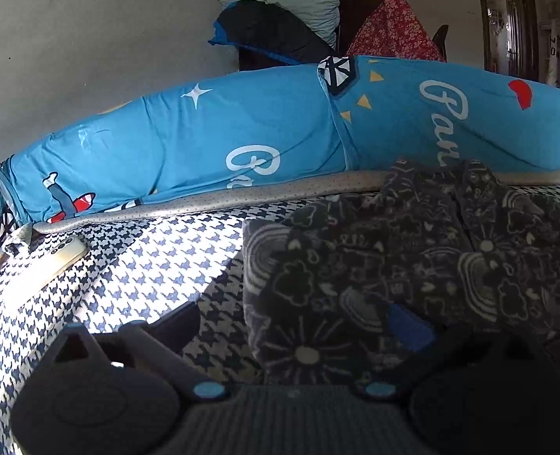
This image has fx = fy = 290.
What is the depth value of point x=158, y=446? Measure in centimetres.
4.0 centimetres.
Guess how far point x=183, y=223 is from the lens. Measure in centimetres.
37.1 centimetres.
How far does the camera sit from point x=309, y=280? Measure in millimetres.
207 millimetres.
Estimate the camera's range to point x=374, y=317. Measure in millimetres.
186 millimetres.
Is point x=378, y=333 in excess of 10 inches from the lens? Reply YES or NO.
NO.
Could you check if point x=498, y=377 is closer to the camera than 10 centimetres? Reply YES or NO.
YES.
